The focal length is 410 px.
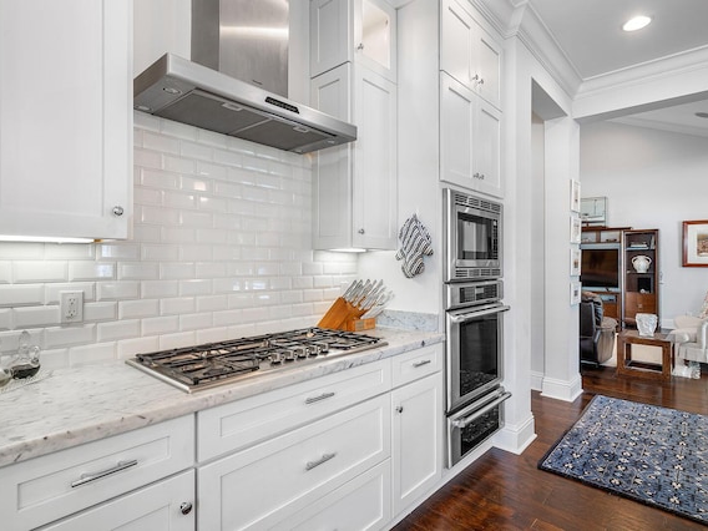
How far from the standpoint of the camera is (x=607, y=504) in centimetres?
226

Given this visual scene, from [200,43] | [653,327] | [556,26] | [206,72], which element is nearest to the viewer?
[206,72]

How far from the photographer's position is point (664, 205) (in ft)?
26.0

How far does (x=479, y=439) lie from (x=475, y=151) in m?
1.85

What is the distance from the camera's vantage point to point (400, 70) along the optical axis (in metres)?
2.54

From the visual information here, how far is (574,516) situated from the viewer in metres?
2.16

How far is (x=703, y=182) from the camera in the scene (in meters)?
7.52

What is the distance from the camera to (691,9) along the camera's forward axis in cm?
286

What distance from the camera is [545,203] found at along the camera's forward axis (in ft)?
13.7

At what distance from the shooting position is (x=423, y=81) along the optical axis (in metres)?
2.42

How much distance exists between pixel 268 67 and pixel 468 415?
2192 mm

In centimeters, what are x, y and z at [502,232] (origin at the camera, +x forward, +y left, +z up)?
(292, -107, 24)

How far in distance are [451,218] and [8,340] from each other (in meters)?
2.06

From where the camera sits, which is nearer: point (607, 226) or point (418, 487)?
point (418, 487)

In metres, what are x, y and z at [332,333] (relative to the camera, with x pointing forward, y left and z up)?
(2.22, 0.12, -0.37)

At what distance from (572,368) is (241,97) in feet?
13.2

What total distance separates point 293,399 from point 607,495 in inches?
81.1

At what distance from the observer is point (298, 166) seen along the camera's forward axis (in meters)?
2.39

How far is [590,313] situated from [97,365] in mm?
4989

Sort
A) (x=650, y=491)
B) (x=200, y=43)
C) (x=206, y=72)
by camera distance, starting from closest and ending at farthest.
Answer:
1. (x=206, y=72)
2. (x=200, y=43)
3. (x=650, y=491)

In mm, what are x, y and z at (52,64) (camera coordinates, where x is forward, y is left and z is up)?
(1241, 895, 599)

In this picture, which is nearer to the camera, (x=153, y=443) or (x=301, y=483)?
(x=153, y=443)
